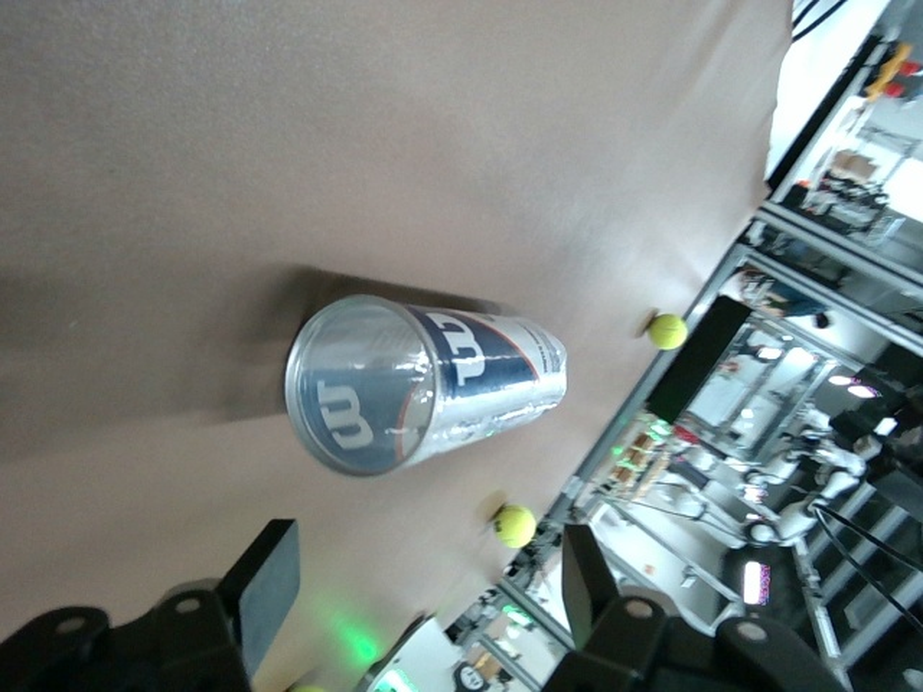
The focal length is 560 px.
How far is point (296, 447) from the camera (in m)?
0.30
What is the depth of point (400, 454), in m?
0.24
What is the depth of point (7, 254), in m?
0.14
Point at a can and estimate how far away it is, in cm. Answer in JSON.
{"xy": [418, 382], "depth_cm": 25.0}
